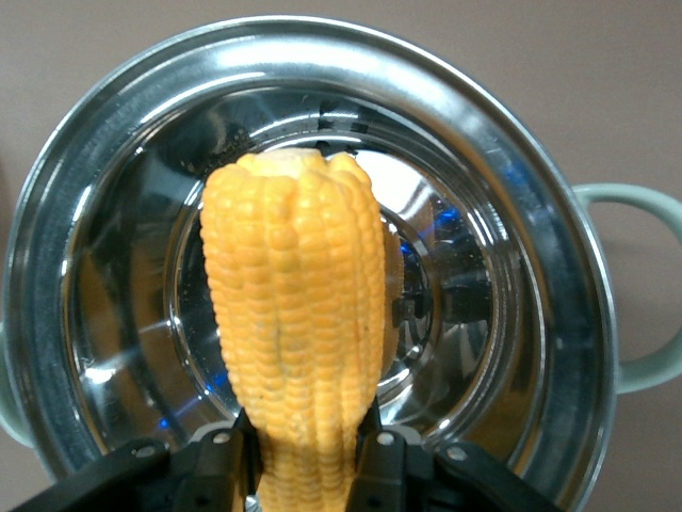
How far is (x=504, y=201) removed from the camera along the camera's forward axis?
137mm

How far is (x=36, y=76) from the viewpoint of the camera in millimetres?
324

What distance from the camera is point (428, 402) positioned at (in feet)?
0.695

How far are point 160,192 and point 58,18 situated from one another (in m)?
0.232

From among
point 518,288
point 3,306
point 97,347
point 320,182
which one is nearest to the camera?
point 320,182

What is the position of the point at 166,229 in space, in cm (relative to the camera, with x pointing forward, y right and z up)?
(21.3, -9.2, 1.4)

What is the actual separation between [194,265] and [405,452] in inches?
6.20

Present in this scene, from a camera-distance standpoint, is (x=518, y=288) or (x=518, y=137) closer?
(x=518, y=137)

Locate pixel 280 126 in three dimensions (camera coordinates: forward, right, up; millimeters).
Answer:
(189, -29, 60)

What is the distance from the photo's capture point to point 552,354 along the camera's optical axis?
0.140 m

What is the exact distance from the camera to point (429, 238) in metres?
0.219

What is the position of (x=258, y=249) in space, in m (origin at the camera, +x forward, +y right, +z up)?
(0.095, -0.020, 0.002)

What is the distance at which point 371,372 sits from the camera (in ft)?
0.398

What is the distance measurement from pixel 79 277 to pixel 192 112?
0.093m

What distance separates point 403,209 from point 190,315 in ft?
0.431

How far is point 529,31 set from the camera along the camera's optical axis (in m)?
0.242

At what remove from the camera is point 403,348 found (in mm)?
233

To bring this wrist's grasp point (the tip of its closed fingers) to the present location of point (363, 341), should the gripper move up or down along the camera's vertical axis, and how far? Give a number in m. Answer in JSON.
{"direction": "up", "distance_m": 0.037}

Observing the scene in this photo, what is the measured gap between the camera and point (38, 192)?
16.7cm

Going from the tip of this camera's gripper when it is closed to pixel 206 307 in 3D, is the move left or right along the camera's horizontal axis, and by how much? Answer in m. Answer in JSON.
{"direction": "left", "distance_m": 0.066}

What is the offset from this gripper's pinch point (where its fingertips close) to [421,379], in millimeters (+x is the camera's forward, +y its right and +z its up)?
(61, 53, -7)

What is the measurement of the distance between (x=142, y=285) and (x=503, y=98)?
0.233 m

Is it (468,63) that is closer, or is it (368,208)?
(368,208)

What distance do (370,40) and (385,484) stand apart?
13.2 cm

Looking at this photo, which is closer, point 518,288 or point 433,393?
point 518,288

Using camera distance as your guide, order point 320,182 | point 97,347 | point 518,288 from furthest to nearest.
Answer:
point 97,347
point 518,288
point 320,182

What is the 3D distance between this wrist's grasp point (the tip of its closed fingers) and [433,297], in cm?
9.4
